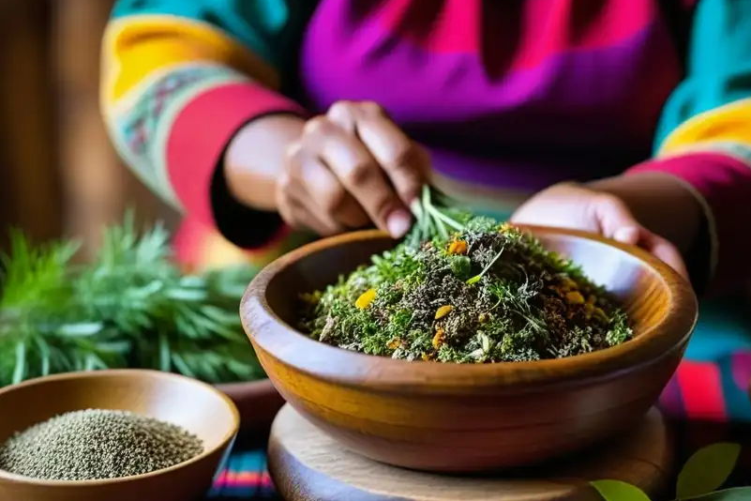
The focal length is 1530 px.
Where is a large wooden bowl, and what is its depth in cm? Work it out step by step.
Position in the image: (472, 392)
Edge pixels: (264, 366), (679, 362)
Span in the image = sqrt((679 - 264)^2 + (366 - 362)^2) = 415 px
Physical span ≈ 21.4 cm
Distance = focal length * physical span / span in the image = 1530 * 21.4 / 415 = 78.9 cm
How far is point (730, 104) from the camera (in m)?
1.211
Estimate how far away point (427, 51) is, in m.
1.234
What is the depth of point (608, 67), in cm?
122.8
